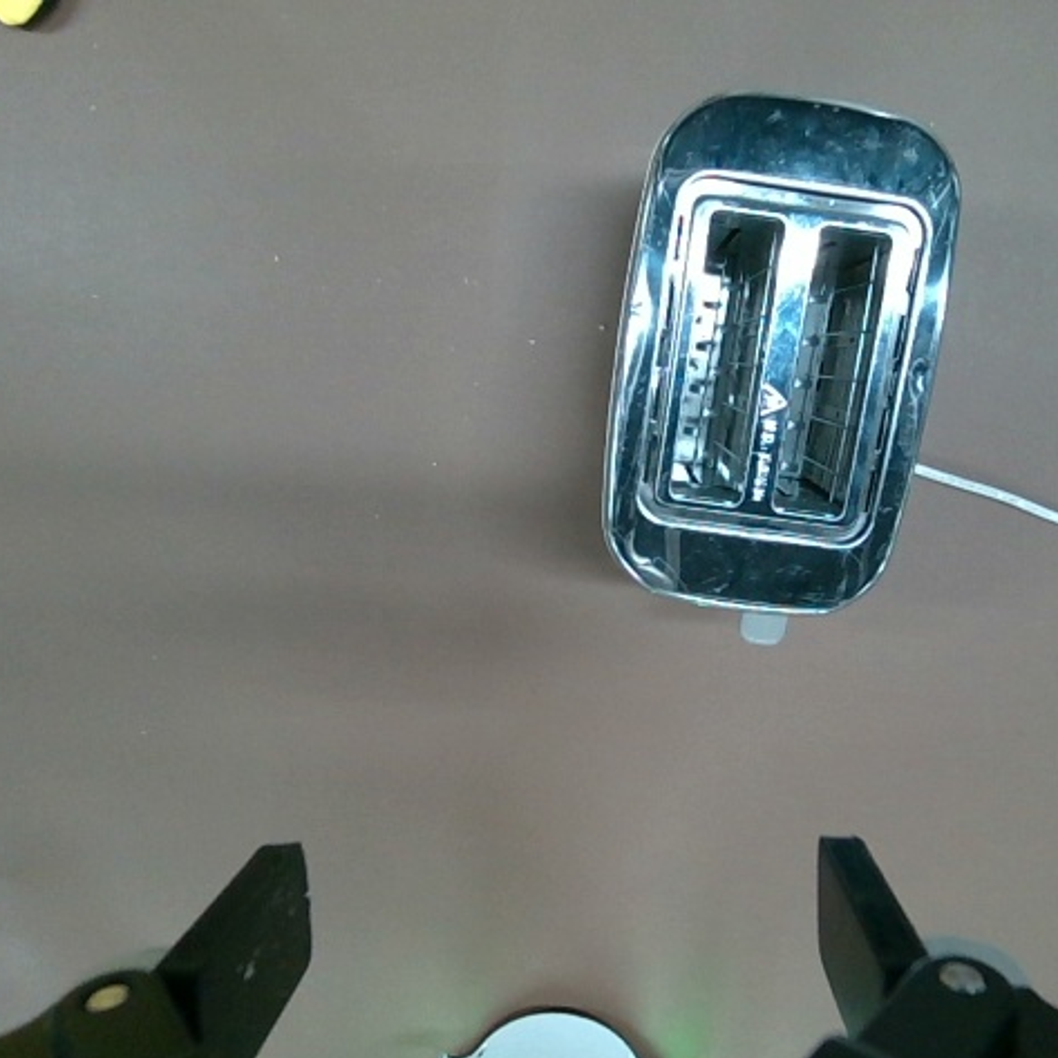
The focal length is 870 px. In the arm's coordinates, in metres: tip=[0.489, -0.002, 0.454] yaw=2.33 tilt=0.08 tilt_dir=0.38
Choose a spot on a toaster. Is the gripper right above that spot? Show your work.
Toaster: at (783, 448)
Going straight down, the gripper lands at: (609, 550)
Offset right in the picture ≈ 0.087 m
Offset up in the picture ≈ 0.051 m
Picture right, in the arm's axes = (cos(yaw), sin(yaw)) = (cos(2.33), sin(2.33)) = (-0.688, 0.725)
Picture up, in the arm's axes = (-sin(yaw), cos(yaw)) = (-0.725, -0.688)
Move = offset right × picture right + offset up × picture up = 0.087 × (-0.688, 0.725) + 0.051 × (-0.725, -0.688) = (-0.097, 0.028) m
Target = tip + move = (0.489, -0.002) + (-0.097, 0.028) = (0.392, 0.026) m
Length of the move = √((-0.097)² + 0.028²) = 0.101 m
Lined up (within 0.02 m)? 0.101 ≥ 0.02, so no
